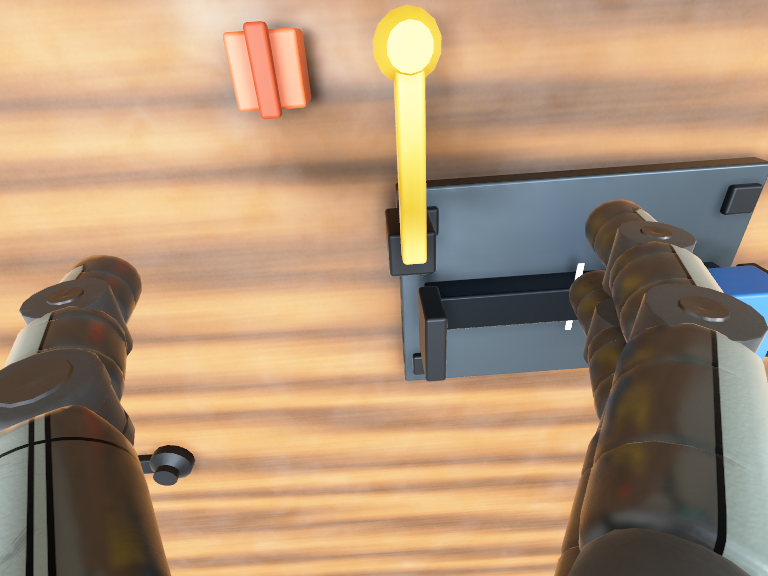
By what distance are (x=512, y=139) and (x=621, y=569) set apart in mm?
242

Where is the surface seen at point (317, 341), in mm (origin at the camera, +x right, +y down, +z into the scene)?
(-50, 40, 315)

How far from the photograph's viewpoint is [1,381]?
0.242 feet

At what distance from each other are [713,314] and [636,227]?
1.54 inches

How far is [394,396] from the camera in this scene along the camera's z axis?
0.348 meters

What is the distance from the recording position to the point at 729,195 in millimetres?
249

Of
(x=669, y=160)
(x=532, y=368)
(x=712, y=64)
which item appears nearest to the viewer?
(x=712, y=64)

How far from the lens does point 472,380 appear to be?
1.122 feet

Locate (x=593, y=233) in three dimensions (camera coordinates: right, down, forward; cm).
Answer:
(5.8, -1.5, 11.7)

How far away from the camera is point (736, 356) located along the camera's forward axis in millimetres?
61

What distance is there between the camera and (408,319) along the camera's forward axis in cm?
29.0

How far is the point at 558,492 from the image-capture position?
42.5 centimetres

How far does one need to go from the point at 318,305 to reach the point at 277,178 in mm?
93

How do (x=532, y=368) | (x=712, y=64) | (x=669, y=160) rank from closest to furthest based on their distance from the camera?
(x=712, y=64), (x=669, y=160), (x=532, y=368)

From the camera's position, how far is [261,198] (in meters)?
0.258

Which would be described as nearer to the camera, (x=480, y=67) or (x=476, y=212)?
(x=480, y=67)

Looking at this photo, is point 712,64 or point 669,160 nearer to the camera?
point 712,64

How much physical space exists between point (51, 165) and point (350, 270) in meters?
0.184

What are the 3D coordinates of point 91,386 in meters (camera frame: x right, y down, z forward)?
(-0.052, 0.017, 0.074)

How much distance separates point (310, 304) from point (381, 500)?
23.9cm

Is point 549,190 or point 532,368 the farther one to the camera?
point 532,368

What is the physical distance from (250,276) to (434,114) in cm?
15.6

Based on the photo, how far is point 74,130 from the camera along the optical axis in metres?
0.234
